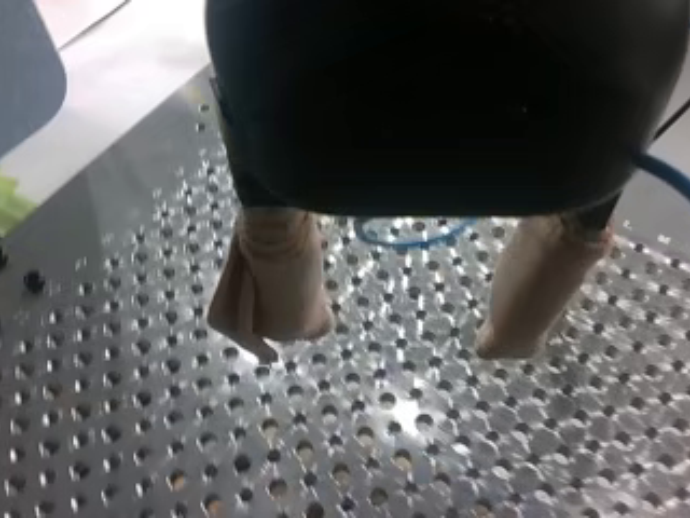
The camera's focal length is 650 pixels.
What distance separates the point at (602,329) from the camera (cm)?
32.7 cm

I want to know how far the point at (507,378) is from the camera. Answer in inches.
12.3 in

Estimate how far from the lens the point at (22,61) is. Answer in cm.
43.8 cm

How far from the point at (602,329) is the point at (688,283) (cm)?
5.7 cm

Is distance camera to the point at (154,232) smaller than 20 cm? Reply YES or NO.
NO

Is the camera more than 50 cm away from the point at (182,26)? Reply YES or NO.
YES

